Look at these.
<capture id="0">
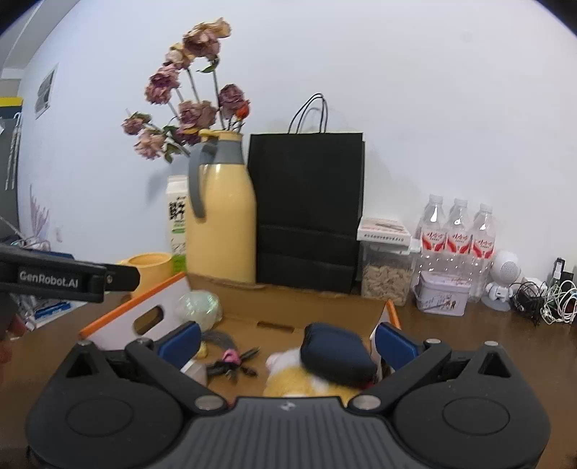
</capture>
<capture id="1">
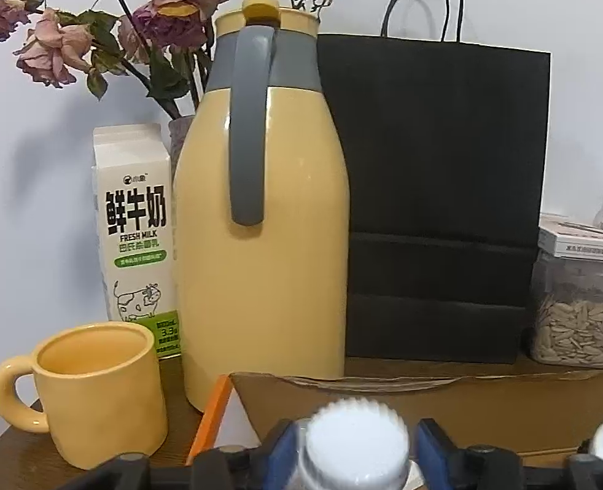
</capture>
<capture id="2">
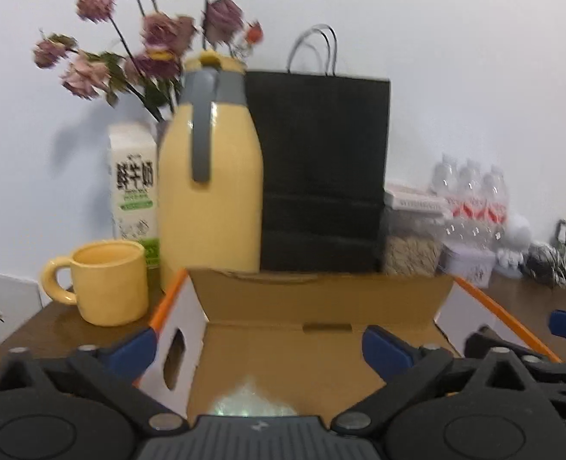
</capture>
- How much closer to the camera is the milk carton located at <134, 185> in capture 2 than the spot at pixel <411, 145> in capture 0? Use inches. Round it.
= 3
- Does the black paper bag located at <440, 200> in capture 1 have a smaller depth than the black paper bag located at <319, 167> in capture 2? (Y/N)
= Y.
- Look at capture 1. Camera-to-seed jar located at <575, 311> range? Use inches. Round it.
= 16
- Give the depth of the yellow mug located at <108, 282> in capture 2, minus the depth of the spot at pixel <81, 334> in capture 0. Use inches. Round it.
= 4
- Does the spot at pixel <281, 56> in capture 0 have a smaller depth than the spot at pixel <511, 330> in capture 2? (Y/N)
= N.
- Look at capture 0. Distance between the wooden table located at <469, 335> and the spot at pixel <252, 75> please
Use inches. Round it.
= 31
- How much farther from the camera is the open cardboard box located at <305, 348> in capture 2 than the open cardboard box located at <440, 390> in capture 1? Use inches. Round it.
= 2
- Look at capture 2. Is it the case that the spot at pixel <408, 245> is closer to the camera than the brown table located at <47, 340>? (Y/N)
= N.
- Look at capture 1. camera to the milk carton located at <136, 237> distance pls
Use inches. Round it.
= 16
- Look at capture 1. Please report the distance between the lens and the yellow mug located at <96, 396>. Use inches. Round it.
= 10
